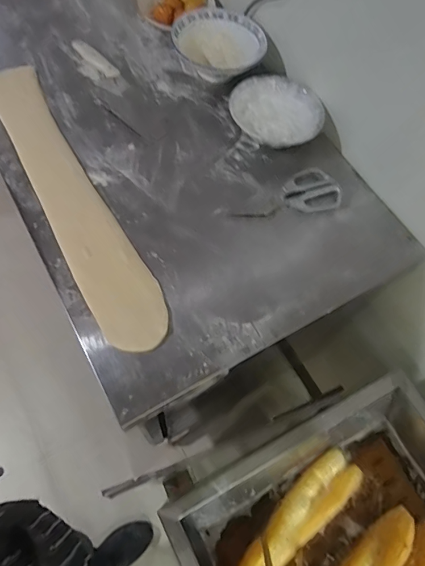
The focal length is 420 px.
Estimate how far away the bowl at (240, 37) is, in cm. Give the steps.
Opposite edges: (173, 44), (267, 44)
True size across the view ≈ 20.1 cm
Apparent size = 267 - 173 = 94 px
Distance from the camera = focal length × true size / apparent size = 420 × 20.1 / 94 = 89.8 cm
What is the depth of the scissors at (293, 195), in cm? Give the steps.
Opposite edges: (228, 213), (341, 202)
True size across the view ≈ 20.7 cm
Apparent size = √((341 - 228)² + (213 - 202)²) = 114 px
Distance from the camera = focal length × true size / apparent size = 420 × 20.7 / 114 = 76.3 cm
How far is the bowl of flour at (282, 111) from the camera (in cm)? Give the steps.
Opposite edges: (229, 111), (325, 111)
True size across the view ≈ 18.7 cm
Apparent size = 325 - 229 = 96 px
Distance from the camera = focal length × true size / apparent size = 420 × 18.7 / 96 = 81.8 cm
